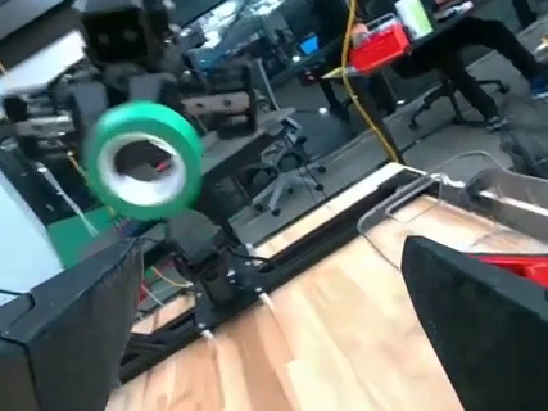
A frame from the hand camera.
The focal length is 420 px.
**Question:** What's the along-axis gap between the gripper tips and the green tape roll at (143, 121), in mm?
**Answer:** Counting only the direction the gripper points, the green tape roll at (143, 121) is ahead of the jaw tips by 115 millimetres.

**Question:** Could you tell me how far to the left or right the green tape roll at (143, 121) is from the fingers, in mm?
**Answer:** To be in line with the green tape roll at (143, 121), the fingertips should slide 61 millimetres to the left.

